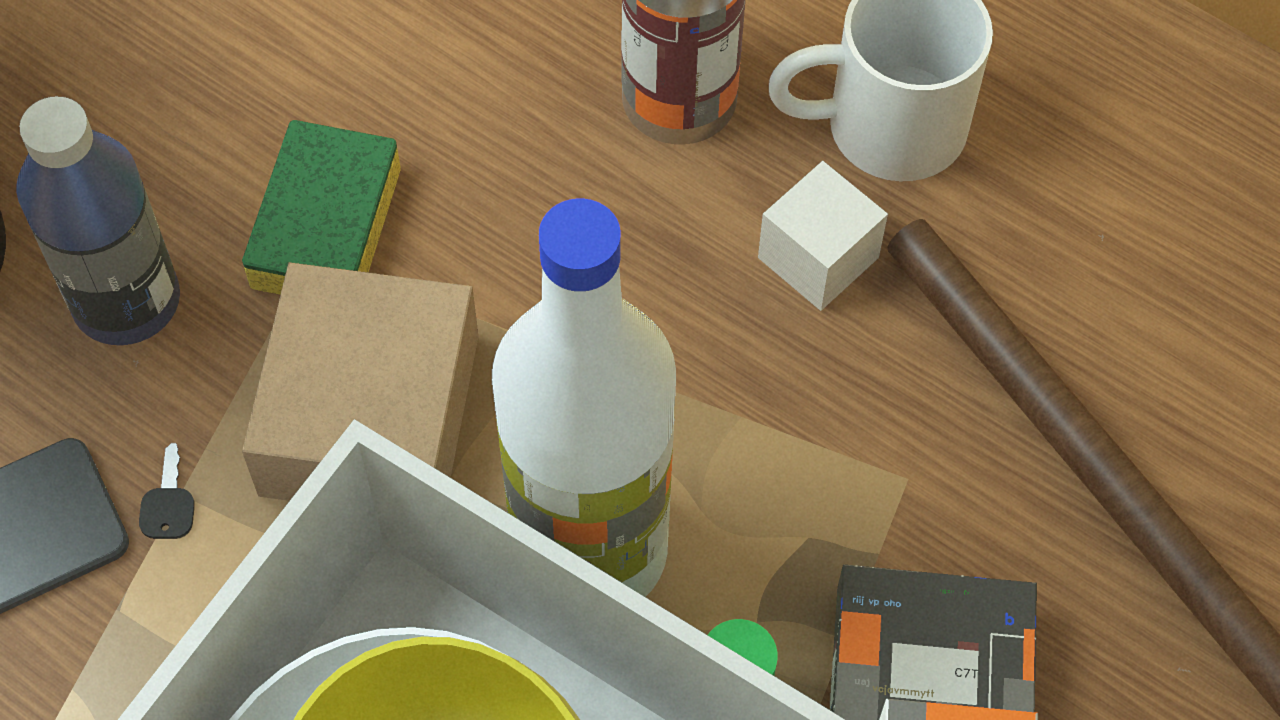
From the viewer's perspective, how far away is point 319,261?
1.117 meters

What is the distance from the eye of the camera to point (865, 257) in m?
1.135

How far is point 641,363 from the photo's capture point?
0.883 metres

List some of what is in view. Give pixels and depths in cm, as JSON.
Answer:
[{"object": "cube", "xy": [821, 235], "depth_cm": 110.8}, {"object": "bottle", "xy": [95, 225], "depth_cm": 102.7}]

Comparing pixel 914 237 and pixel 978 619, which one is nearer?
pixel 978 619

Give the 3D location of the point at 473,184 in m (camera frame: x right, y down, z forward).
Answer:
(-0.088, -0.093, 1.172)

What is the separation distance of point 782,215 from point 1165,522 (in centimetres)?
24.1

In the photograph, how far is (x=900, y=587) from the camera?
103.6cm

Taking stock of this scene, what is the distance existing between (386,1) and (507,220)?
15.7 centimetres

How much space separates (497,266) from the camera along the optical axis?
1150 millimetres

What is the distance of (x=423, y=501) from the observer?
985mm

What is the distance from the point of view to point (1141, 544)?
1065mm

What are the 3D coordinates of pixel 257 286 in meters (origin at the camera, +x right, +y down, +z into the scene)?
(-0.196, -0.038, 1.136)

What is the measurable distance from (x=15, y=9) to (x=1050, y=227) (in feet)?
1.894

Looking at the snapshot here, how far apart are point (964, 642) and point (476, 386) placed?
27.7cm

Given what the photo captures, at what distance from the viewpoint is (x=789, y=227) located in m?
1.110

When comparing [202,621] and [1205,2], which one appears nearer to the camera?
[202,621]

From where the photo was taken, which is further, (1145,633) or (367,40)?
(367,40)
